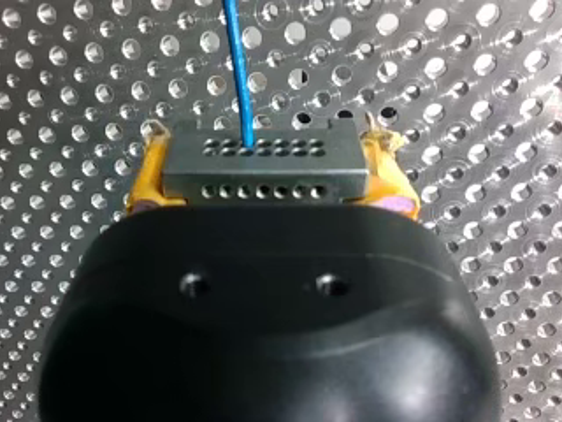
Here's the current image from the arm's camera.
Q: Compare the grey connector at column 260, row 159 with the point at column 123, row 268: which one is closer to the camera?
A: point at column 123, row 268
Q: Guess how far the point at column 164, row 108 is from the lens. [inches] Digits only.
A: 10.5
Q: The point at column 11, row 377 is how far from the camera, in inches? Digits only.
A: 15.0
